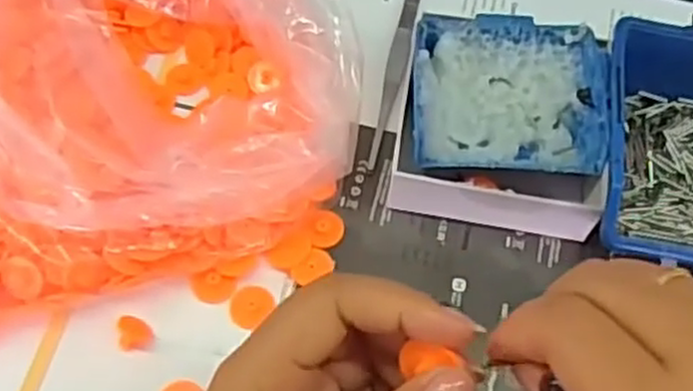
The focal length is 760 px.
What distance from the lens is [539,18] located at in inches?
18.62

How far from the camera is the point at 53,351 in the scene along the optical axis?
37.4cm

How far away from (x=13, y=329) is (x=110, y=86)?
132mm

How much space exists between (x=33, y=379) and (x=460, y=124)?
0.825 feet

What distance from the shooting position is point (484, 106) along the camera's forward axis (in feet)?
1.381

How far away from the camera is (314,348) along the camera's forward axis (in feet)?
0.751

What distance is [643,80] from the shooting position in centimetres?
44.7

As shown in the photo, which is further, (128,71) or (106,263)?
(128,71)

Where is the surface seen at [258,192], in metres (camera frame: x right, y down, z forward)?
(-0.042, -0.002, 0.371)

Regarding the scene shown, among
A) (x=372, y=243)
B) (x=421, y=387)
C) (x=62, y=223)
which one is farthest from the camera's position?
(x=372, y=243)

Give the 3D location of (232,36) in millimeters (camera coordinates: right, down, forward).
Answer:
(-66, -92, 441)

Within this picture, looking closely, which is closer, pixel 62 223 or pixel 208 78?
pixel 62 223

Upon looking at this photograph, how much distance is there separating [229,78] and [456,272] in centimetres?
16.6

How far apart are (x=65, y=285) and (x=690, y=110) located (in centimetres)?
34.7

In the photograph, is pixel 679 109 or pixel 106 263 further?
pixel 679 109

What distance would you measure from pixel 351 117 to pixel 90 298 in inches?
6.13

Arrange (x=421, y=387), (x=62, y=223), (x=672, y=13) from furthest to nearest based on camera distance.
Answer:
(x=672, y=13)
(x=62, y=223)
(x=421, y=387)

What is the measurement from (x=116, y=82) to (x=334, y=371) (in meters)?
0.226

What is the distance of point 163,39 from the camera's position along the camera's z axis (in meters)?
0.445

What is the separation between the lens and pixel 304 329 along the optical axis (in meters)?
0.228

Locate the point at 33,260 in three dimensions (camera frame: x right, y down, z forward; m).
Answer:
(-0.148, 0.031, 0.363)

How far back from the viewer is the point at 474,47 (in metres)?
0.410

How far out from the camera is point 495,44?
16.17 inches
